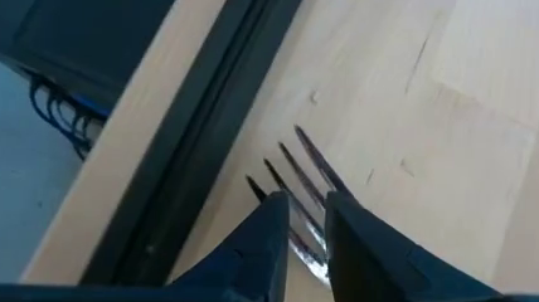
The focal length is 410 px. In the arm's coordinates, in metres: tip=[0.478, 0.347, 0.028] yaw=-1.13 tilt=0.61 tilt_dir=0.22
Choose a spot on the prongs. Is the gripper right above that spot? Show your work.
Prongs: at (294, 164)
Spot straight below the gripper: (288, 214)
Gap right in the image ≈ 0.002 m
Gap up in the image ≈ 0.016 m
Image right, in the arm's axes = (cos(yaw), sin(yaw)) = (cos(-1.13), sin(-1.13)) = (0.427, -0.904)
Image up, in the arm's axes = (-sin(yaw), cos(yaw)) = (0.904, 0.427)
Move = gap right × image right + gap up × image up = 0.002 × (0.427, -0.904) + 0.016 × (0.904, 0.427) = (0.015, 0.005) m
New position = tip + move = (0.478, 0.347) + (0.015, 0.005) = (0.493, 0.352) m
Distance to move = √(0.015² + 0.005²) = 0.016 m
Lined up (within 0.02 m)? 0.016 < 0.02, so yes
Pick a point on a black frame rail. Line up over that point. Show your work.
Black frame rail: at (226, 71)
Spot straight below the gripper: (288, 214)
Gap right in the image ≈ -0.022 m
Gap up in the image ≈ 0.038 m
Image right, in the arm's axes = (cos(yaw), sin(yaw)) = (cos(-1.13), sin(-1.13)) = (0.427, -0.904)
Image up, in the arm's axes = (-sin(yaw), cos(yaw)) = (0.904, 0.427)
Move = gap right × image right + gap up × image up = -0.022 × (0.427, -0.904) + 0.038 × (0.904, 0.427) = (0.025, 0.036) m
New position = tip + move = (0.478, 0.347) + (0.025, 0.036) = (0.503, 0.383) m
Distance to move = √(0.025² + 0.036²) = 0.044 m
Lined up before the move (within 0.02 m)? 0.044 ≥ 0.02, so no
